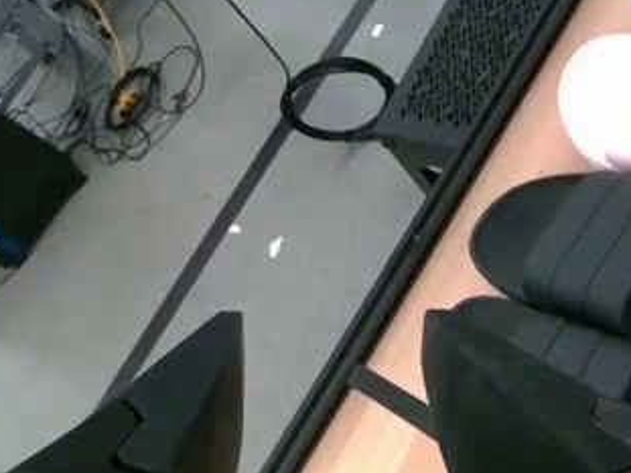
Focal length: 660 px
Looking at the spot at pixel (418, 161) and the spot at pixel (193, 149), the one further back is the spot at pixel (193, 149).
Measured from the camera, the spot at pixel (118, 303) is 2.10 m away.
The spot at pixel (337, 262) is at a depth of 1.72 m.
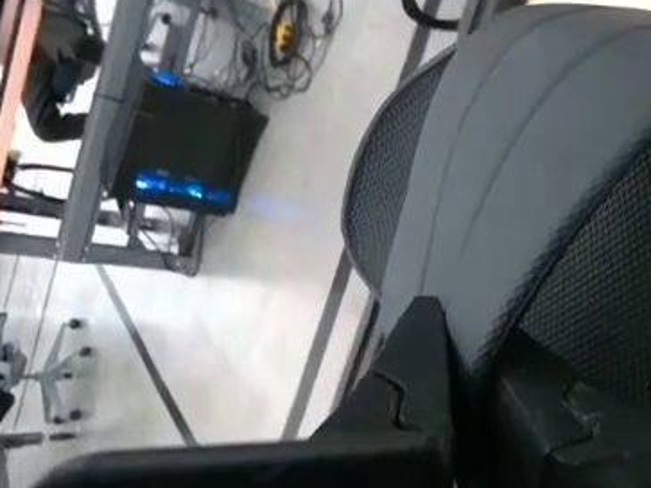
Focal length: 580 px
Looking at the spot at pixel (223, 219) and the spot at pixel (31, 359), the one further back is the spot at pixel (31, 359).
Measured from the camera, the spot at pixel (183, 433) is 2.69 m away.
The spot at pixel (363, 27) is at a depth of 2.00 m.
